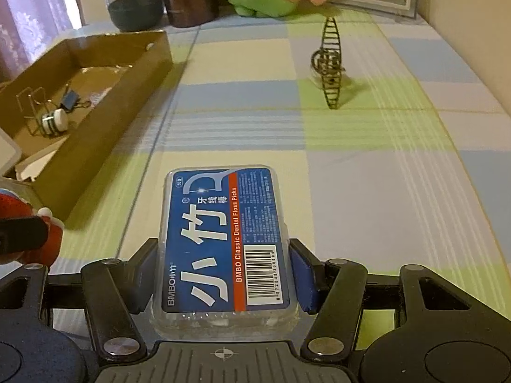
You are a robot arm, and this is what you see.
depth of the blue label	5 inches.
